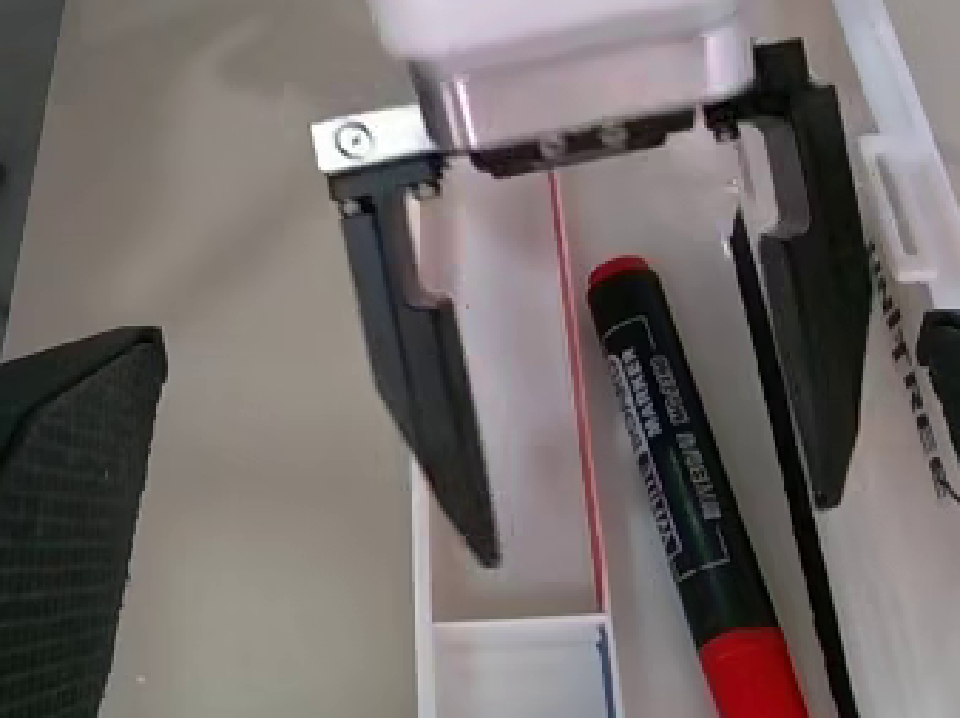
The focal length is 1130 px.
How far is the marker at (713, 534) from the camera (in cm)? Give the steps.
Physical size ≈ 1.8 cm
Edges: (665, 551), (743, 525)
Apparent size = √((743 − 665)² + (551 − 525)²) = 82 px
Depth = focal length × physical size / apparent size = 1130 × 1.8 / 82 = 24.8 cm
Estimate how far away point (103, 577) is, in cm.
8.5
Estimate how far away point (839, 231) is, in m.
0.182
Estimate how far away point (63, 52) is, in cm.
34.7
